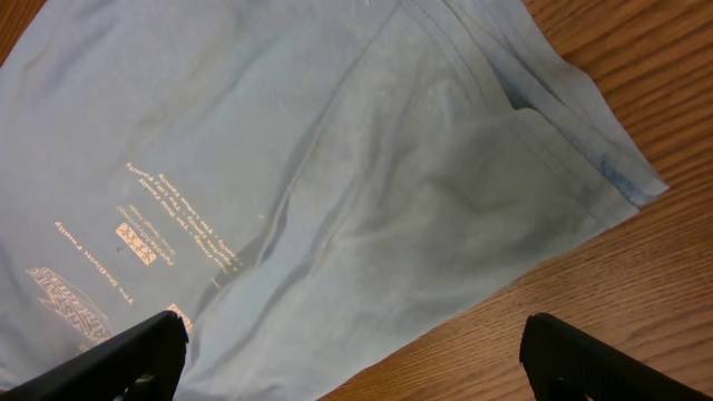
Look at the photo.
[request] Range to the spot at column 145, row 165, in centimeters? Round it. Return JSON.
[reply] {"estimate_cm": 28}
[request] Assess if the spot at column 455, row 31 is at a larger distance from the camera than the spot at column 290, row 170. Return JSON.
[reply] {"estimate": false}
[request] What is the distance between the camera and the spot at column 132, row 139, in centimeters? Round it. Return JSON.
[reply] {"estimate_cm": 27}
[request] does the spot at column 265, row 296 sit closer to the lens than the spot at column 324, row 138 does
Return JSON.
[reply] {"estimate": false}
[request] Not the pixel distance, the real one: how far is the spot at column 132, row 139 from the spot at column 265, row 296, in centimeters? Round it. Return JSON.
[reply] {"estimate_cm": 16}
